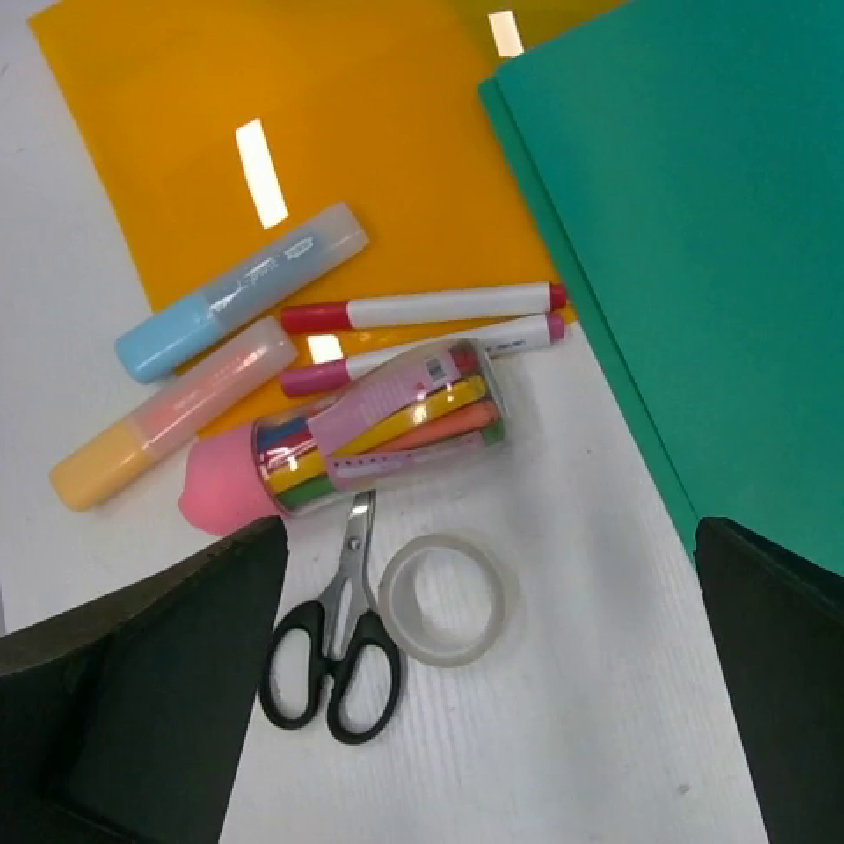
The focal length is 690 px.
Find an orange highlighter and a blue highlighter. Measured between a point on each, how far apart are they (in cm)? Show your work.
Orange highlighter: at (173, 414), depth ≈ 28.9 cm
Blue highlighter: at (243, 291), depth ≈ 29.0 cm
Offset in the image plane ≈ 5.9 cm
Depth offset = 29.0 − 28.9 = 0.1 cm
Total distance = √(offset in the image plane² + depth offset²) = √(5.9² + 0.1²) = 5.9 cm
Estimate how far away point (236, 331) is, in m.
0.306
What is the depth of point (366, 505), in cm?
29.1
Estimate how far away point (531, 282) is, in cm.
29.5
